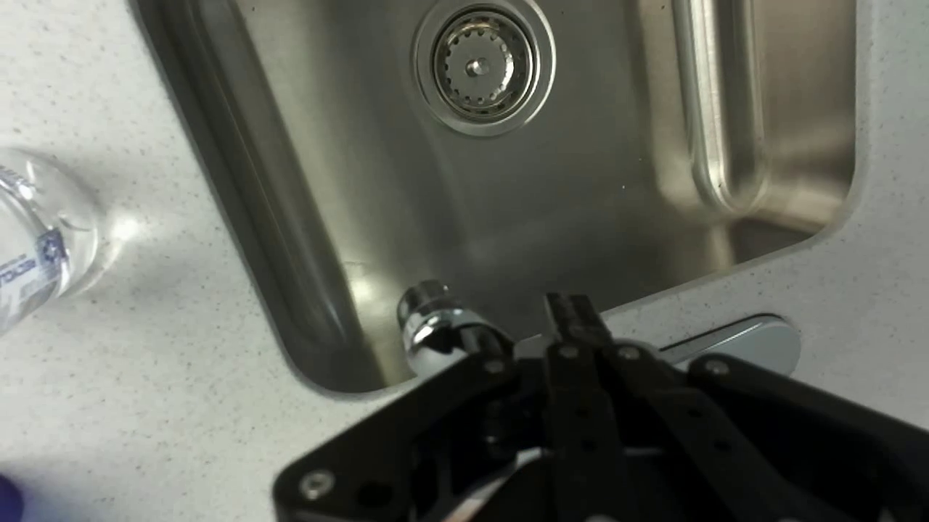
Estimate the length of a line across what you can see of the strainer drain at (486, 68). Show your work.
True span ≈ 11.5 cm
Endpoints: (416, 68), (554, 68)
Apparent span = 554 − 416 = 138 px
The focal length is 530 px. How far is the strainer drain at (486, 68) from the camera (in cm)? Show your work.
Distance = focal length × true span ÷ apparent span = 530 × 11.5 ÷ 138 = 44.2 cm
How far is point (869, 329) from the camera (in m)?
0.387
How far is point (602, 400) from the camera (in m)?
0.101
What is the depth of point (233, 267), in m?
0.275
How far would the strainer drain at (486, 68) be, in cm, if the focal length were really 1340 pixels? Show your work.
Distance = focal length × true span ÷ apparent span = 1340 × 11.5 ÷ 138 = 111.7 cm
